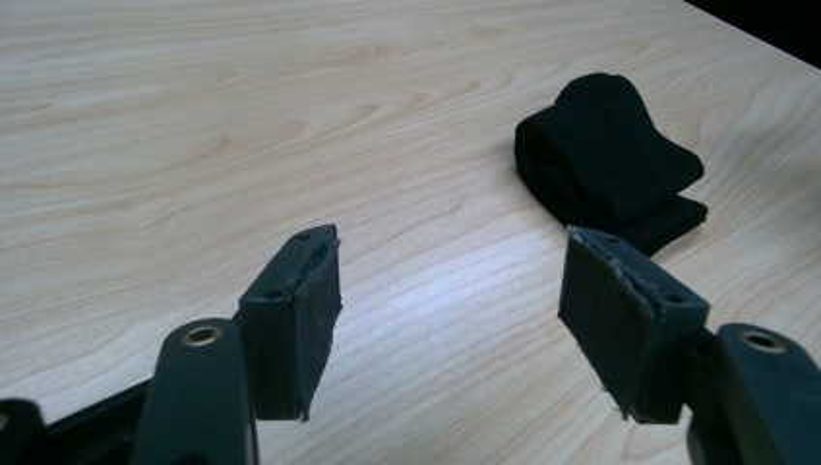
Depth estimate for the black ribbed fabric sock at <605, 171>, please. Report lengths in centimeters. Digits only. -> 21.4
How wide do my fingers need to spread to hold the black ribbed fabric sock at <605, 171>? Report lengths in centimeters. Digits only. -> 9.3
